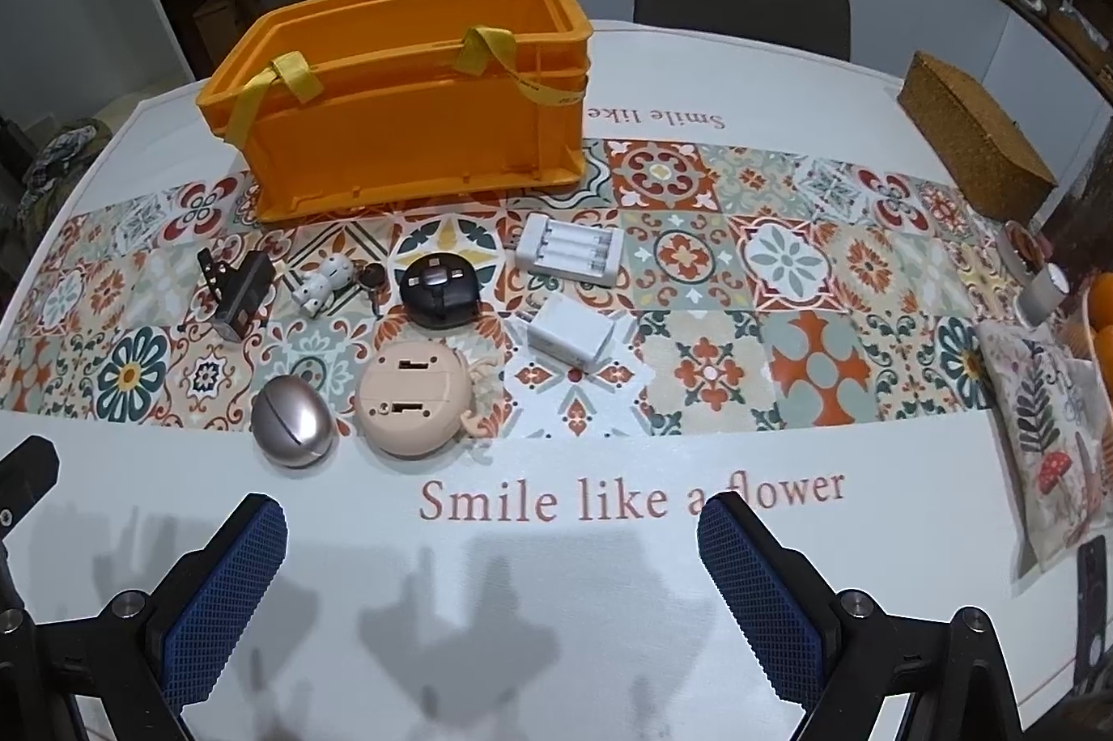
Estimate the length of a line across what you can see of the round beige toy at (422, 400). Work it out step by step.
Actual size: about 6.8 cm
Edges: (416, 456), (429, 341)
Size in pixels = sqrt((429 - 416)^2 + (456 - 341)^2) = 116 px
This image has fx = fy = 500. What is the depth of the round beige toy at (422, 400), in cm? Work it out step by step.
Depth = focal length * actual size / size in pixels = 500 * 6.8 / 116 = 29.3 cm
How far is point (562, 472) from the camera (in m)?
0.29
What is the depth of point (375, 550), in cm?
27.4
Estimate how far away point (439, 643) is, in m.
0.25
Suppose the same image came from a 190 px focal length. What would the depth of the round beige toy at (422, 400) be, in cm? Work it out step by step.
Depth = focal length * actual size / size in pixels = 190 * 6.8 / 116 = 11.1 cm
